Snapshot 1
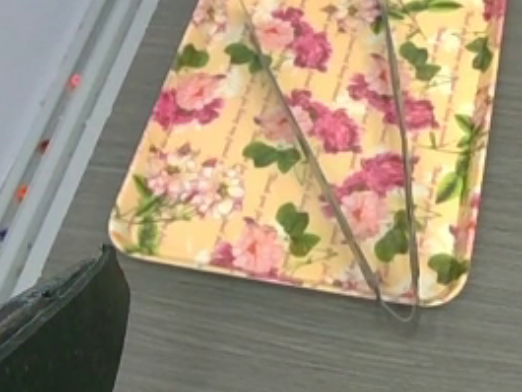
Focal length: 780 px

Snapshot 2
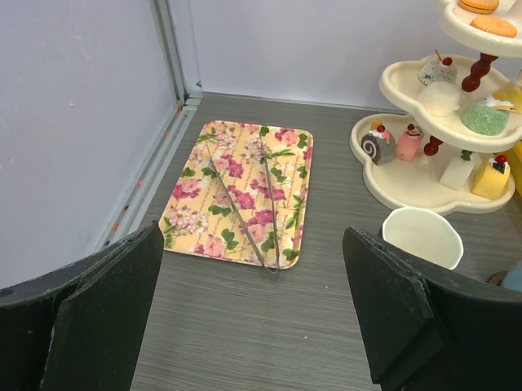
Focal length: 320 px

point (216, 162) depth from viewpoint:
22.6 inches.
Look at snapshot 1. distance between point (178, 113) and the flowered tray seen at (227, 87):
1.5 inches.
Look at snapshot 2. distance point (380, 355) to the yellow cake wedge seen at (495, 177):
20.2 inches.
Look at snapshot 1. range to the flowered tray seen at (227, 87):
20.8 inches.
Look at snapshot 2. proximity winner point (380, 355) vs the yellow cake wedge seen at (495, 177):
Point (380, 355).
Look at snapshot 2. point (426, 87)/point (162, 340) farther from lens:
Point (426, 87).
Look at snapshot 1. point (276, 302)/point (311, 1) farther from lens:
Point (311, 1).
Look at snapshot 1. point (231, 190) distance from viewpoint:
19.1 inches.
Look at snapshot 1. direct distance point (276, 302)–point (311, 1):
9.1 inches.
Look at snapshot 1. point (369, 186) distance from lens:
18.6 inches.
